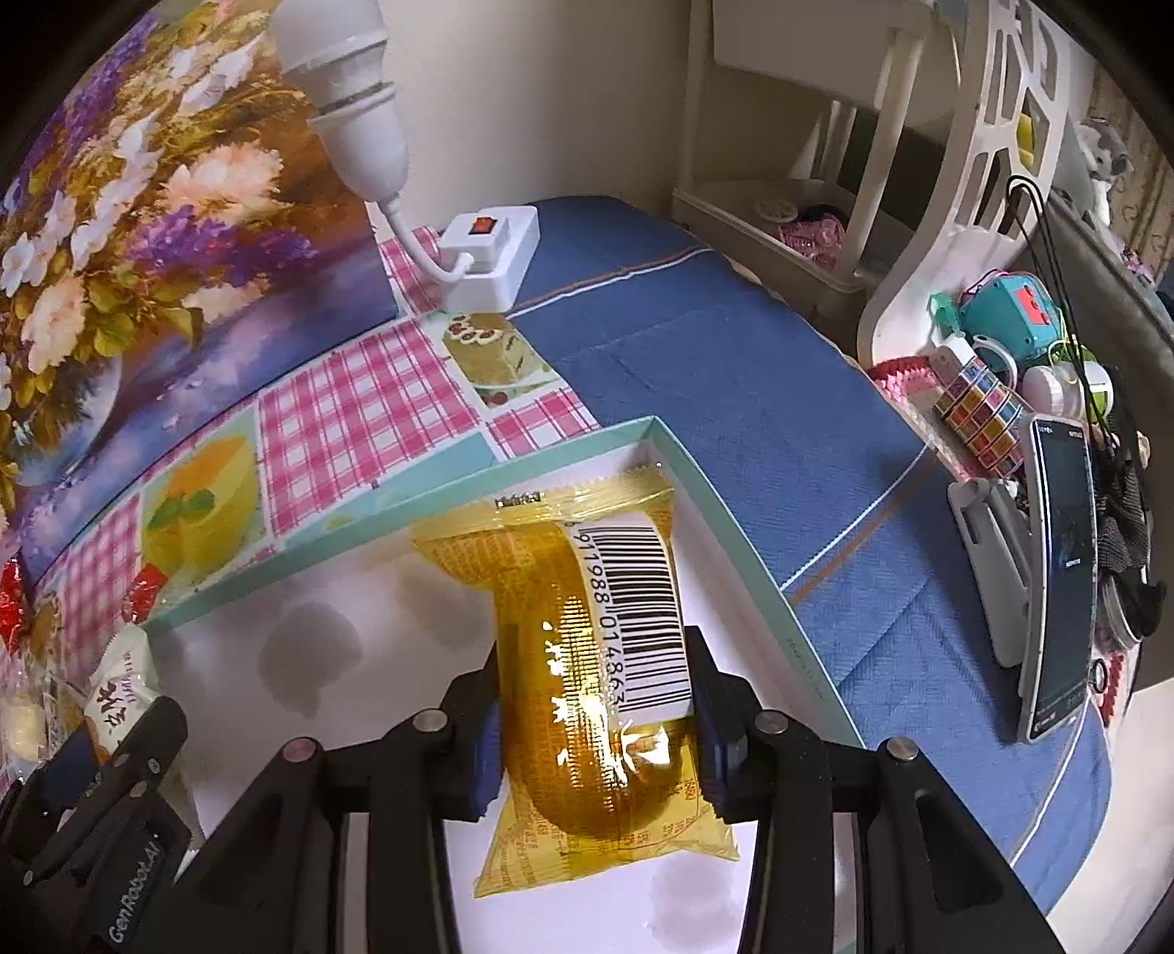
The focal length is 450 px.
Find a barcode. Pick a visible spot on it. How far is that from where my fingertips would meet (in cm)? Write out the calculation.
Where the fingertips would meet: at (598, 640), depth: about 12.9 cm
Barcode: at (621, 551), depth: about 10.1 cm
Forward = object depth - fingertip depth = 10.1 - 12.9 = -2.8 cm
Right of the fingertips: about 0.5 cm
Down from the fingertips: about -2.9 cm
Total distance = sqrt(forward^2 + right^2 + down^2) = sqrt((-2.8)^2 + 0.5^2 + (-2.9)^2) = 4.1 cm
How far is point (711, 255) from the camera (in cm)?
31.2
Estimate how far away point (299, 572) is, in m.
0.16
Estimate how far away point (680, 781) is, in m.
0.09
